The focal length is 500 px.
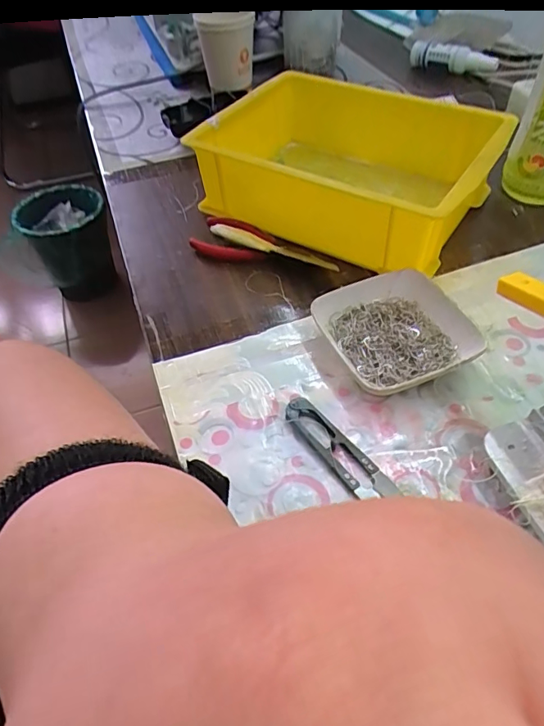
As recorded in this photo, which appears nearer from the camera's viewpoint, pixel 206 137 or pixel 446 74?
pixel 206 137

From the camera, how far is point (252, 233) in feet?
1.453

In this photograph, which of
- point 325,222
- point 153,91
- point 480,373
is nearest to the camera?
point 480,373

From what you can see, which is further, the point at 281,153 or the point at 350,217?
the point at 281,153

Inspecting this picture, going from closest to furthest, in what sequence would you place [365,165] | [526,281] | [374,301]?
1. [526,281]
2. [374,301]
3. [365,165]

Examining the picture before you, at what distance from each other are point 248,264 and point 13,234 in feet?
3.369

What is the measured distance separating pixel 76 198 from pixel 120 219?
99.0 cm

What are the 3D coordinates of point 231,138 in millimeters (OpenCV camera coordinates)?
(-39, -216, 482)

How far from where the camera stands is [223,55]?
1.857 ft

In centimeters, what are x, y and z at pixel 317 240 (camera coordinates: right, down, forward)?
(4.2, -11.3, 46.3)

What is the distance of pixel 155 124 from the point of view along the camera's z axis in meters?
0.600

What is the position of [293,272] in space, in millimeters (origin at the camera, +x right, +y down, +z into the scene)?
(19, -77, 428)

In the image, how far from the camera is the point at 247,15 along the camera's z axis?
0.575m

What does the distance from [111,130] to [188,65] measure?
0.184 m

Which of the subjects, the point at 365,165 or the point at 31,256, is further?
the point at 31,256

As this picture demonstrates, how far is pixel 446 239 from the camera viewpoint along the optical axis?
0.444 meters

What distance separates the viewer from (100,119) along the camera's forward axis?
2.128ft

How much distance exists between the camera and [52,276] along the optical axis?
1.287m

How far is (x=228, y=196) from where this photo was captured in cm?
44.0

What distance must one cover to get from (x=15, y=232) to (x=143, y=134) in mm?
797

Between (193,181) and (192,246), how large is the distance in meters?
0.112

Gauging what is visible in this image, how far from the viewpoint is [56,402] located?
7.73 inches

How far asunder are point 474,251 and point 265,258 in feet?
0.596
